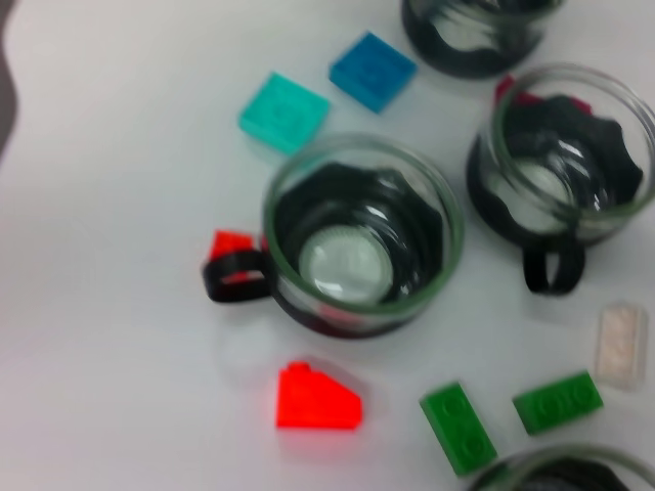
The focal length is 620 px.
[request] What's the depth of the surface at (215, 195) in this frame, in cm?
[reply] 27.9
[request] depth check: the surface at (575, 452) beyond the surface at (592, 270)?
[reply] no
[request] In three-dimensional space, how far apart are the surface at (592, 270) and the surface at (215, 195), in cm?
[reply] 17.6
